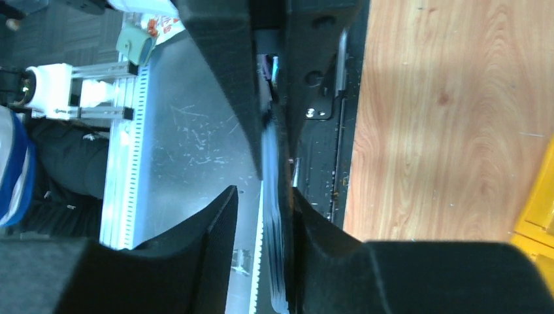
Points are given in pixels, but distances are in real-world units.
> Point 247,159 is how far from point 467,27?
387 mm.
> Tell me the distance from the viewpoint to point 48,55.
2545 mm.
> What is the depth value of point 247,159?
521 mm.
